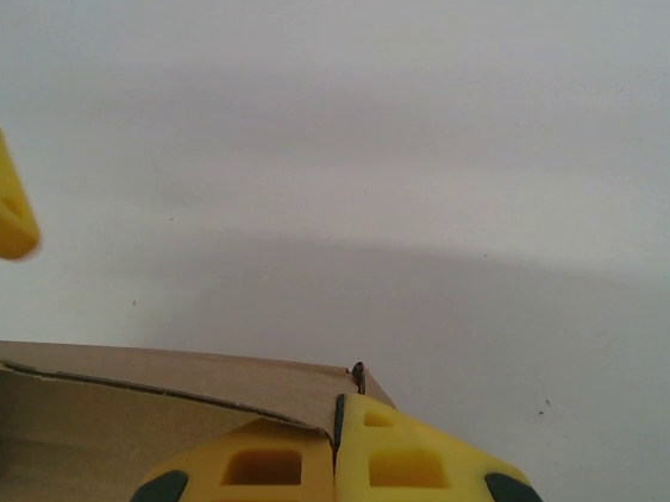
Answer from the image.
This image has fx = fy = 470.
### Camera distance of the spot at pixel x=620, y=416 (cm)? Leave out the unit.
17.7

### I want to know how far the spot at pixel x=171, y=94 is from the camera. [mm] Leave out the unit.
347

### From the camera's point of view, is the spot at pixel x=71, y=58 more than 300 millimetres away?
Yep.

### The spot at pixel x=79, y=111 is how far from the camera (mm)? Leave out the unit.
368

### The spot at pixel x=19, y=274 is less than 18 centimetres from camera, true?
Nope.

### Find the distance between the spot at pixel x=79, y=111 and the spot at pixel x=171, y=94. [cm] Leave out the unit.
8.4

